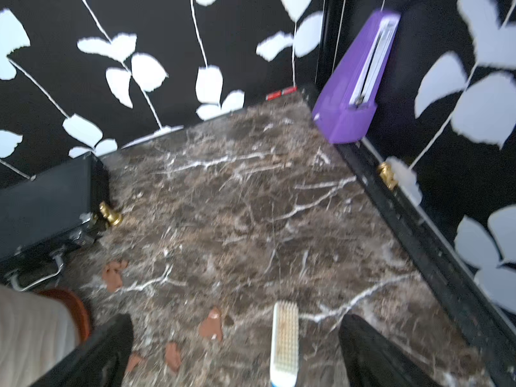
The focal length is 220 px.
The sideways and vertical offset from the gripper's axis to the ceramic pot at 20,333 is 26.9 cm left and 17.4 cm down.
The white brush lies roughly 24.6 cm from the fingertips.
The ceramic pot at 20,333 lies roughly 33.8 cm from the fingertips.
